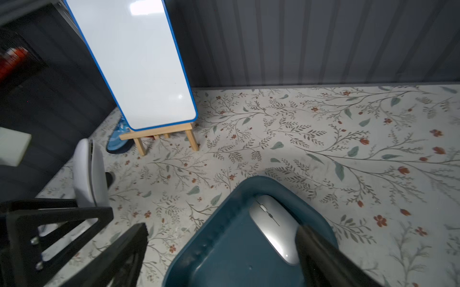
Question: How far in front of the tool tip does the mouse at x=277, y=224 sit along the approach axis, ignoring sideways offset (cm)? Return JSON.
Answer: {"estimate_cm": 12.3}

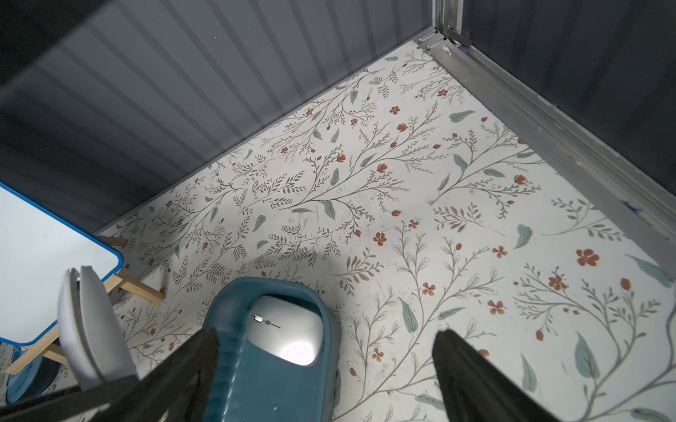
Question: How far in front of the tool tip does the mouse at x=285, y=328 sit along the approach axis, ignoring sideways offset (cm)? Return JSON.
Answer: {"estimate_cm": 12.9}

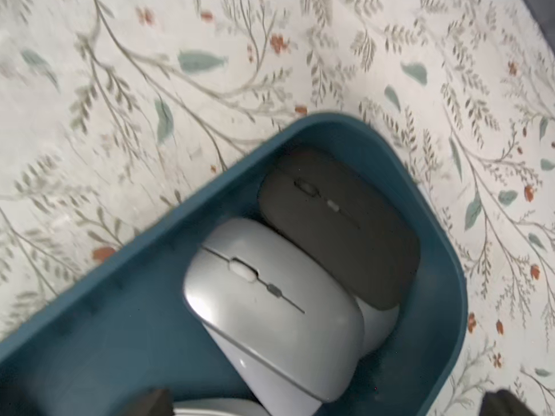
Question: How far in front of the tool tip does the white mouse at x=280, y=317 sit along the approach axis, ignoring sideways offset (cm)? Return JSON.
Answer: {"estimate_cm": 8.3}

